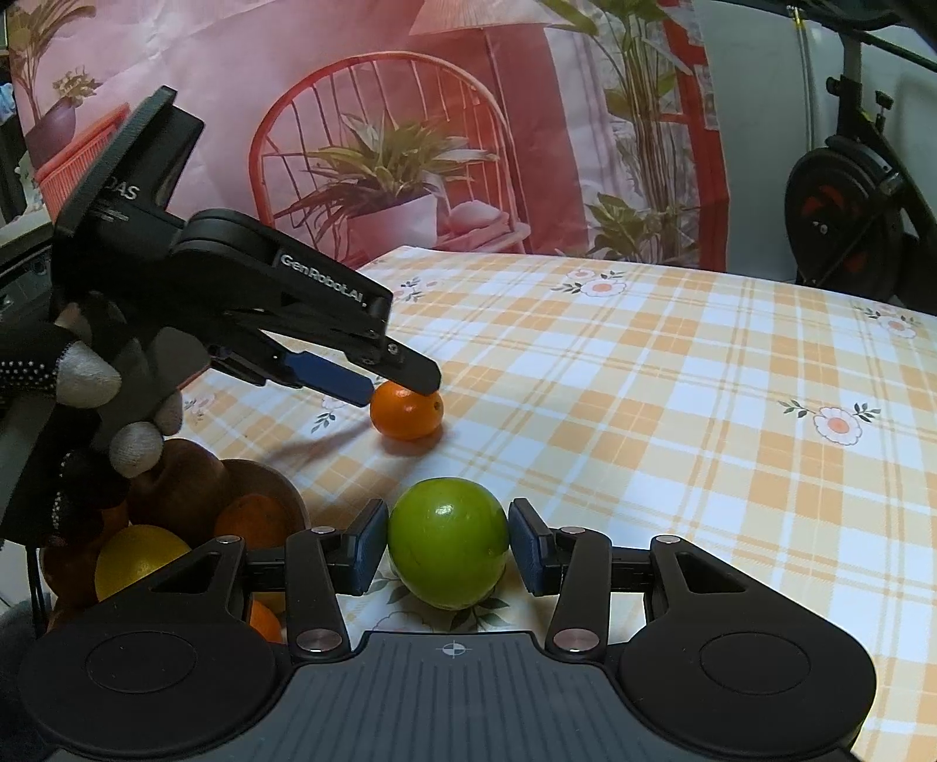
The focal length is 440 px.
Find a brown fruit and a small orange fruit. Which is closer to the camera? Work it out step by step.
Brown fruit: pixel (183, 493), depth ≈ 18.2 cm
Small orange fruit: pixel (402, 414), depth ≈ 23.0 cm
Depths: 18.2 < 23.0
Closer: brown fruit
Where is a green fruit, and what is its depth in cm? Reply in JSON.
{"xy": [447, 530], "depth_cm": 12.2}
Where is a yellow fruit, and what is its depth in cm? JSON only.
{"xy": [141, 548], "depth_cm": 14.5}
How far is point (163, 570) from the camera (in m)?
0.069
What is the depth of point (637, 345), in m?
0.265
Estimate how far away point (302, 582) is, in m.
0.074
